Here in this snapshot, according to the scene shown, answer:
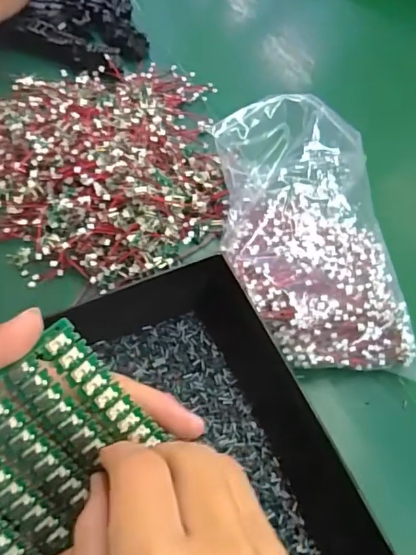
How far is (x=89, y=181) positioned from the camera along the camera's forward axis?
425mm

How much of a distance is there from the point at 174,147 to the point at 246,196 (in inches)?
3.78

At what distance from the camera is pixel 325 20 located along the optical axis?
84.4cm

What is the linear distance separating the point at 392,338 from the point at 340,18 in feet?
2.106

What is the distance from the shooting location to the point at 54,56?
22.16 inches

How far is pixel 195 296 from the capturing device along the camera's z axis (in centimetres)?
35.4

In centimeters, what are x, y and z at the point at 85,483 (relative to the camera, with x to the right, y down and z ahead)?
(-5.2, 8.8, 21.9)

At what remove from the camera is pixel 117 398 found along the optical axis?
214mm

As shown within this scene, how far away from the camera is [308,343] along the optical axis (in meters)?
0.364

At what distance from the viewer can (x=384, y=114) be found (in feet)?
2.582

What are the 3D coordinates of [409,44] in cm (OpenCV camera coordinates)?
(29.2, -33.5, 73.7)

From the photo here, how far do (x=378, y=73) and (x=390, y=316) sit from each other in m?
0.550

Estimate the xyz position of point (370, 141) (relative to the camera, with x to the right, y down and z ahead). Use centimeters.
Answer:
(26.0, -21.4, 80.9)

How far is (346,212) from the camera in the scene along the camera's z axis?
378 millimetres

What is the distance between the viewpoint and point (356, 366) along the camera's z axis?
375 mm

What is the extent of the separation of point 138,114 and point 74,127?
62 millimetres
